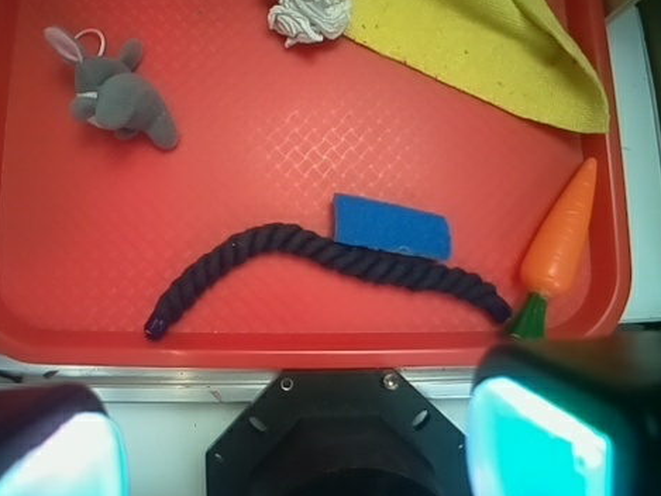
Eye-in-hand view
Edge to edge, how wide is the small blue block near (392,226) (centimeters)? about 2.7cm
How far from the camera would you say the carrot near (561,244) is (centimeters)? about 27.5cm
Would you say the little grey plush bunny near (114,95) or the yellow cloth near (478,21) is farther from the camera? the yellow cloth
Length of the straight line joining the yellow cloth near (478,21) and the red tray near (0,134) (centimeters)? about 32.3cm
